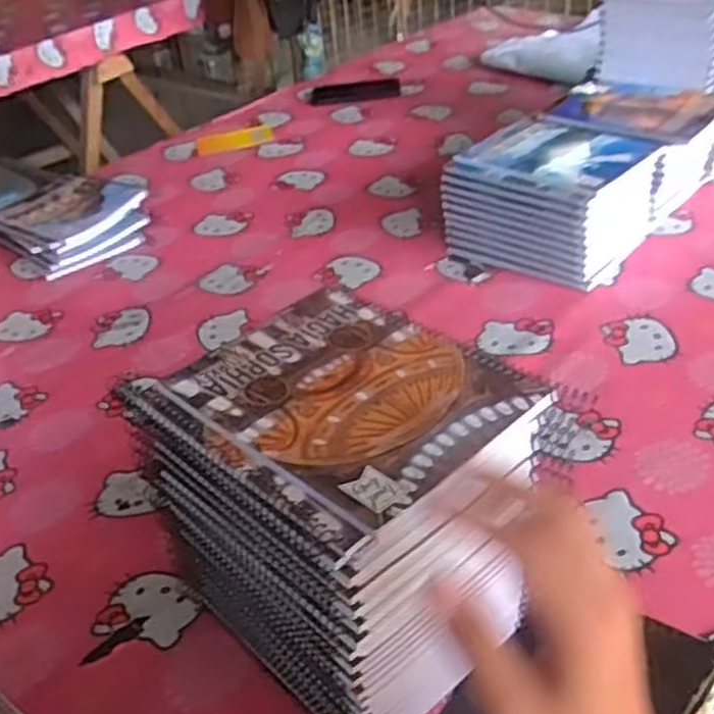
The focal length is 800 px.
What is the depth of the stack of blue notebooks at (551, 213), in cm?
96.5
